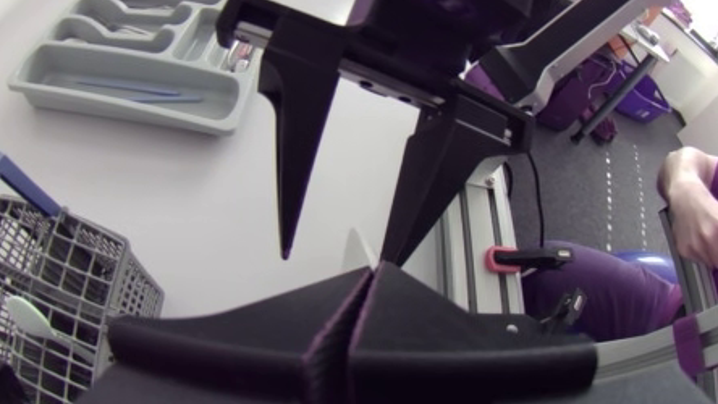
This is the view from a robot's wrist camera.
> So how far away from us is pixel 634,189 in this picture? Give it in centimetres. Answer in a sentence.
Pixel 634,189 has a depth from the camera of 171.3 cm.
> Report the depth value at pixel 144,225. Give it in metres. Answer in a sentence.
Pixel 144,225 sits 0.338 m from the camera.
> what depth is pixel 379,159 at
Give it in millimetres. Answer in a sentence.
From the lens, pixel 379,159 is about 454 mm away.
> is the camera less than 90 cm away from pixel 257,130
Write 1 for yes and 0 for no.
1
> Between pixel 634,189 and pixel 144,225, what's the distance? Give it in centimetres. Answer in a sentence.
From pixel 634,189 to pixel 144,225 it is 229.5 cm.
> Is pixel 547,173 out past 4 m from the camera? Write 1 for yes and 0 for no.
0
